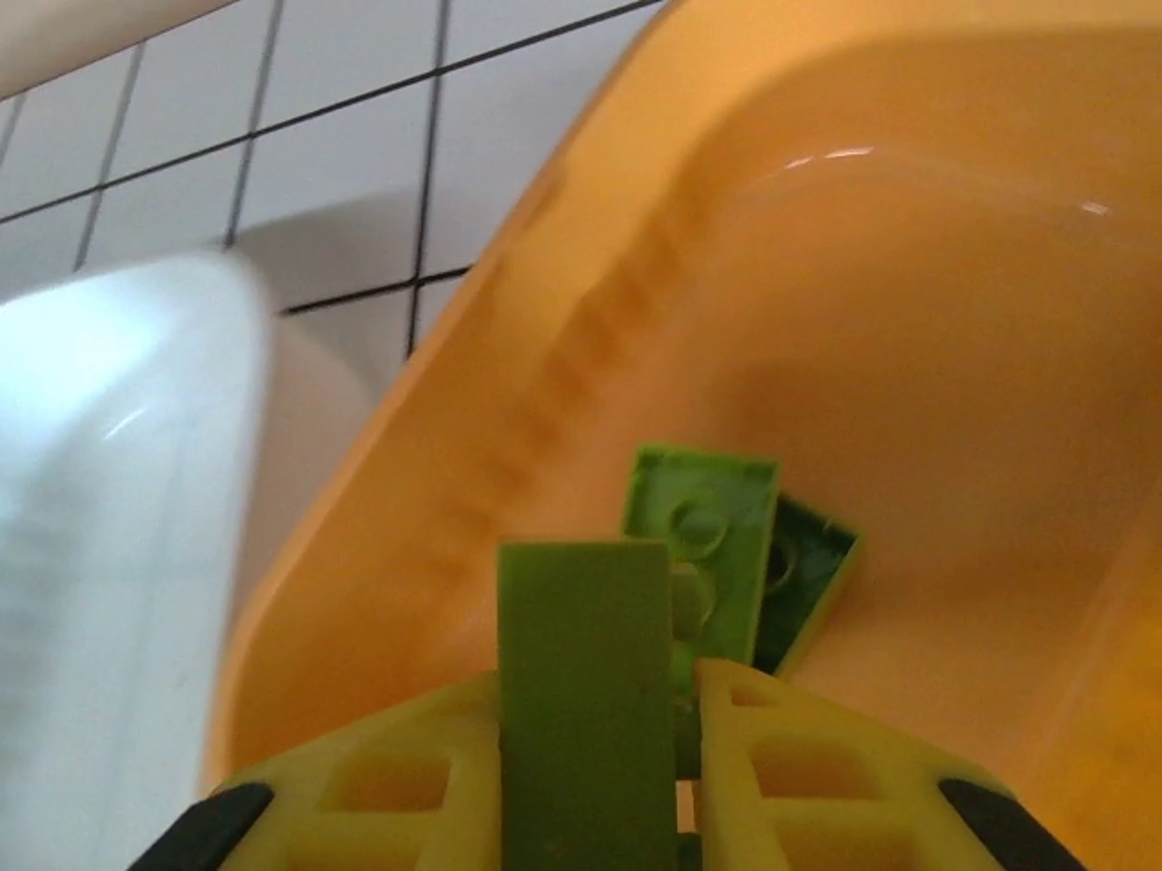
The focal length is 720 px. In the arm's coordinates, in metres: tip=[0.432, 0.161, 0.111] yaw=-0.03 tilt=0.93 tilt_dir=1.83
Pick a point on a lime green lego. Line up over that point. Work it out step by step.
Lime green lego: at (585, 654)
Going straight down, the gripper lands at: (596, 707)
Offset right in the image ≈ 0.007 m
Offset up in the image ≈ 0.004 m
Image right, in the arm's axes = (cos(yaw), sin(yaw)) = (cos(-0.03), sin(-0.03)) = (1.000, -0.030)
Image up, in the arm's axes = (-sin(yaw), cos(yaw)) = (0.030, 1.000)
Move = offset right × image right + offset up × image up = 0.007 × (1.000, -0.030) + 0.004 × (0.030, 1.000) = (0.007, 0.004) m
Goal = tip + move = (0.432, 0.161) + (0.007, 0.004) = (0.439, 0.165) m
Length of the move = √(0.007² + 0.004²) = 0.008 m
Lined up already (within 0.02 m)? 0.008 < 0.02, so yes
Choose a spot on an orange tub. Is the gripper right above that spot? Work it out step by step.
Orange tub: at (908, 273)
Going straight down, the gripper lands at: (596, 707)
Offset right in the image ≈ 0.059 m
Offset up in the image ≈ 0.111 m
Image right, in the arm's axes = (cos(yaw), sin(yaw)) = (cos(-0.03), sin(-0.03)) = (1.000, -0.030)
Image up, in the arm's axes = (-sin(yaw), cos(yaw)) = (0.030, 1.000)
Move = offset right × image right + offset up × image up = 0.059 × (1.000, -0.030) + 0.111 × (0.030, 1.000) = (0.062, 0.109) m
Goal = tip + move = (0.432, 0.161) + (0.062, 0.109) = (0.494, 0.270) m
Length of the move = √(0.062² + 0.109²) = 0.125 m
Lined up (within 0.02 m)? 0.125 ≥ 0.02, so no
